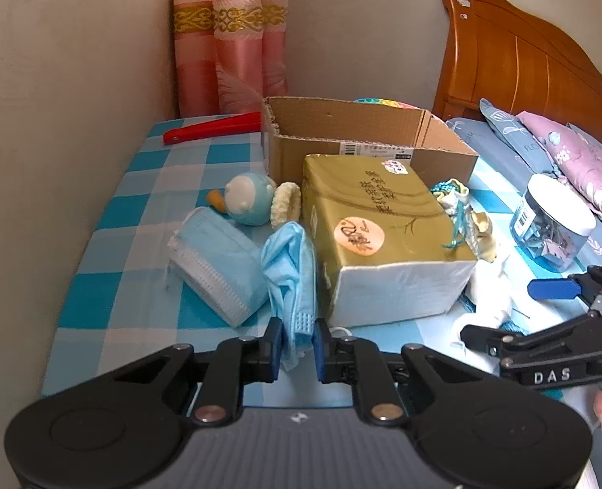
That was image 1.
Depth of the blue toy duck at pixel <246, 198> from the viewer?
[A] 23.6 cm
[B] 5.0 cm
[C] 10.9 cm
A
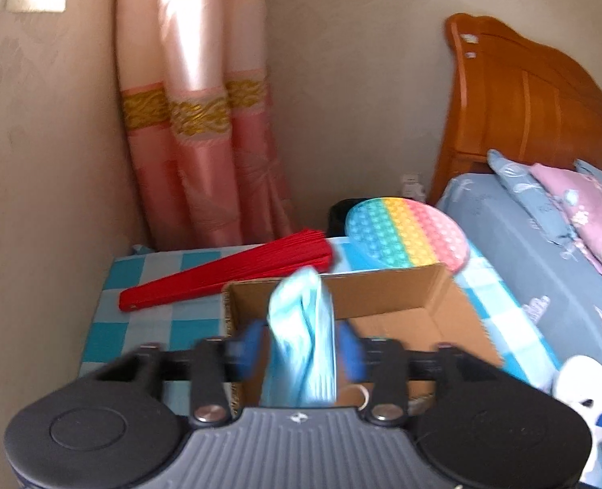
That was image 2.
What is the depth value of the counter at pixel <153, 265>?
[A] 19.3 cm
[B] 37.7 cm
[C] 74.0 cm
B
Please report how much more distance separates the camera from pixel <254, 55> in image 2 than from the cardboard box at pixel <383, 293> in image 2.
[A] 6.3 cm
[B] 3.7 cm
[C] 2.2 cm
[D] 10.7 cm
D
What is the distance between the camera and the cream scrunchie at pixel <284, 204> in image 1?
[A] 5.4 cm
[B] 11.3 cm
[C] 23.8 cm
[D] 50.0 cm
C
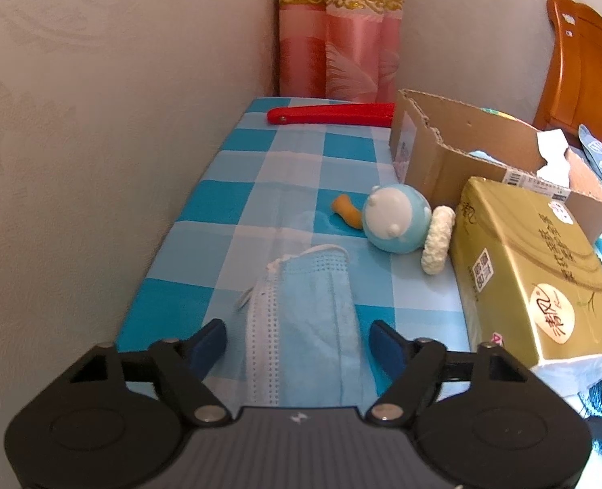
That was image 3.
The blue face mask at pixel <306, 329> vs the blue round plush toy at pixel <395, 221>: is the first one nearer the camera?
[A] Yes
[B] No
A
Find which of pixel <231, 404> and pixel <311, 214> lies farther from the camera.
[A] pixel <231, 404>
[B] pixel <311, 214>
B
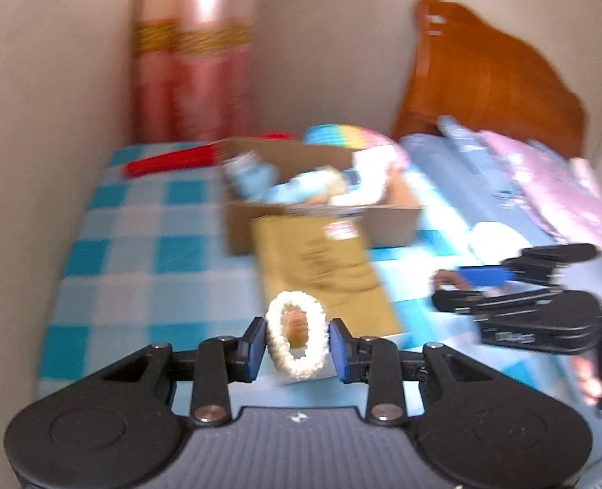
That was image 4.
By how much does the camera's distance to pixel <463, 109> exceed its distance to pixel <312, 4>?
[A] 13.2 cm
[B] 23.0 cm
B
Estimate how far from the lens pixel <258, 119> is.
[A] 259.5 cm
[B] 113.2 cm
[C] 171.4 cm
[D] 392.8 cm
B
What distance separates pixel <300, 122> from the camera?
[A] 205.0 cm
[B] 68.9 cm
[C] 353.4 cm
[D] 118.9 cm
D
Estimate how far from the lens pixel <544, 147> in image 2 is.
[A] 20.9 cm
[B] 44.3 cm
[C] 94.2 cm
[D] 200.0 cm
C
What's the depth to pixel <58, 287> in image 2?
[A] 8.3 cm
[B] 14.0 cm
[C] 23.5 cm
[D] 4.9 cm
C
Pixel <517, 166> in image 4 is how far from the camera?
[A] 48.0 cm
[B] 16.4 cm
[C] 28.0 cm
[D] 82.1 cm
D
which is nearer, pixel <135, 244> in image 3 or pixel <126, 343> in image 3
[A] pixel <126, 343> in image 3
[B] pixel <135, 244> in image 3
A
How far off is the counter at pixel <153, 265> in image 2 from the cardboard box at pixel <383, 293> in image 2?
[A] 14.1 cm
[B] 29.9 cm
B
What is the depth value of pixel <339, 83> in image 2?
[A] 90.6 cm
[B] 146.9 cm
A
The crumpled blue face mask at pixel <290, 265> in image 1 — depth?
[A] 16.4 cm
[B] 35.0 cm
A
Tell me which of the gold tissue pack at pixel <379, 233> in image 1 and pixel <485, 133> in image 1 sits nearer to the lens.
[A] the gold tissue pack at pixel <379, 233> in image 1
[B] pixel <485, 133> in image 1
A
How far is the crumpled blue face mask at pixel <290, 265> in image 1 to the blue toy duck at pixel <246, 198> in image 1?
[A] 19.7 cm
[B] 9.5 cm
B
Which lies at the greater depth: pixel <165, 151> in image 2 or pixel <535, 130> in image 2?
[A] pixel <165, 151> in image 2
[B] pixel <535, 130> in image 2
B
